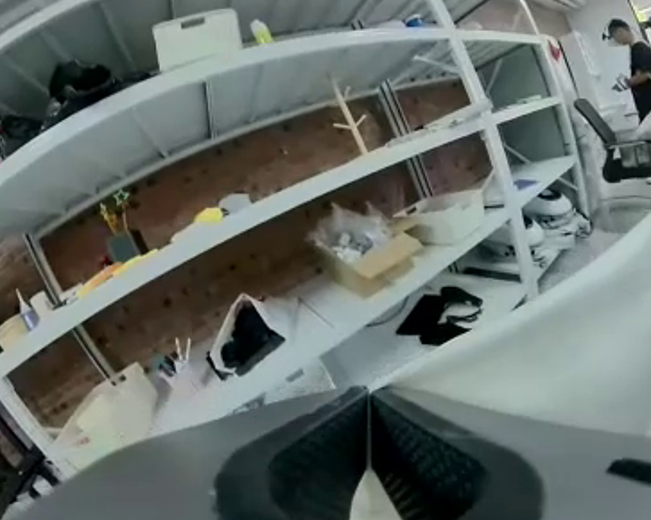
Estimate the distance between the camera and point (393, 246). Measure in m. Tell me briefly. -> It's roughly 0.82 m from the lens.
Is the separation between point (208, 336) and the camera under 2 m? Reply YES or NO. -> YES
What depth would a depth sensor at the camera report for point (425, 101) (m)? Tell me briefly. -> 1.59 m.
Point (425, 101) and point (393, 246): distance (m)? Tell me briefly. -> Around 1.38 m.
Is point (409, 264) in front of point (354, 203), as seen from the camera? Reply YES or NO. -> YES
Estimate how far point (286, 194) lies from point (212, 151) in the physical scene. Measure in m. Tell me briefly. -> roughly 0.74 m
